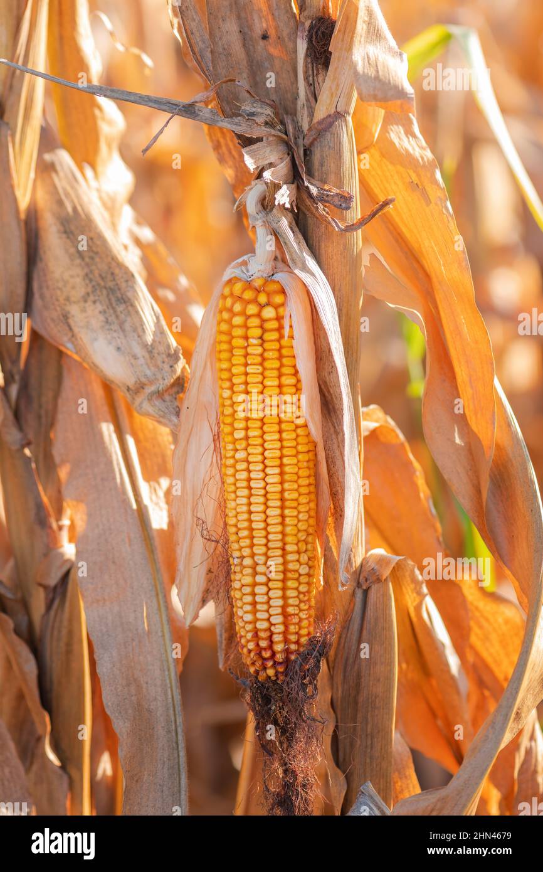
The true length of the corn cob at (265, 480), not its pixel size, is 0.178m.
Measured from the camera, the closer of the corn cob at (265, 480) and the curled dry leaf at (124, 587) is the corn cob.
Side to side, the width of the corn cob at (265, 480) is about 0.041m.
